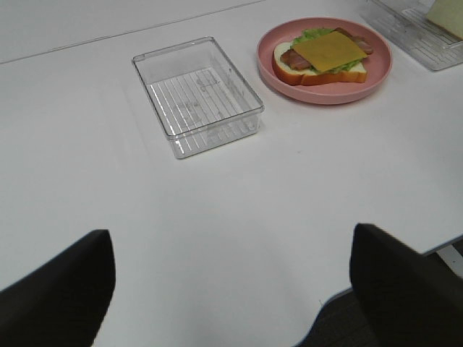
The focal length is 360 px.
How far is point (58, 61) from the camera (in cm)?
62.1
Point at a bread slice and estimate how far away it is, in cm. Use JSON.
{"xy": [294, 77], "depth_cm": 54.5}
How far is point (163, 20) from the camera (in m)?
0.70
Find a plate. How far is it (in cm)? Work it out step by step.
Position in the image: (378, 63)
Edges: (257, 61), (391, 61)
Apparent size = 391 - 257 = 134 px
Actual size ≈ 20.3 cm
Depth = focal length * actual size / apparent size = 360 * 20.3 / 134 = 54.5 cm
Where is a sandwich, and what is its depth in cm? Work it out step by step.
Position in the image: (325, 56)
Edges: (272, 58), (371, 53)
Apparent size = sqrt((371 - 272)^2 + (58 - 53)^2) = 99 px
Actual size ≈ 15.5 cm
Depth = focal length * actual size / apparent size = 360 * 15.5 / 99 = 56.4 cm
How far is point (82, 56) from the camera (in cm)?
62.8
